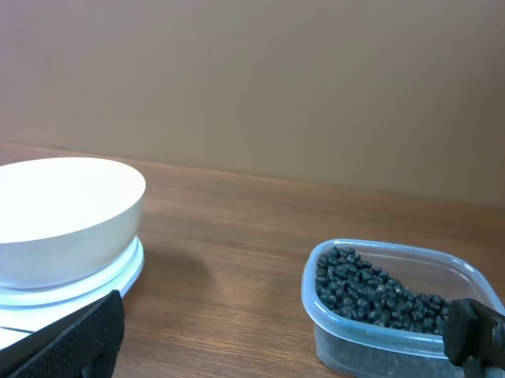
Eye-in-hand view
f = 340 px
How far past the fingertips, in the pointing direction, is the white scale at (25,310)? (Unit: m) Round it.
The white scale at (25,310) is 0.14 metres ahead.
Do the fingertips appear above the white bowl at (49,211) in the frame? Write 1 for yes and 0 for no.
0.
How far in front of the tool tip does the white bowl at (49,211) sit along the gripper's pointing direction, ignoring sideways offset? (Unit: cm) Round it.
Around 25 centimetres to go.
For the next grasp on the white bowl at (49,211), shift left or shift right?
Going by the photo, left.
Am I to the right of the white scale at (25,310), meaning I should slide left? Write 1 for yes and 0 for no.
1
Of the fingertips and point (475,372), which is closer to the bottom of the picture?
Point (475,372) is nearer the bottom of the picture than the fingertips.
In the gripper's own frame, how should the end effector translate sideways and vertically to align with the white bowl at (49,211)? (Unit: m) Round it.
It's 0.26 metres to the left and 0.10 metres down in the gripper's frame.
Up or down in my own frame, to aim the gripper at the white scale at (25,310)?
Shift down.
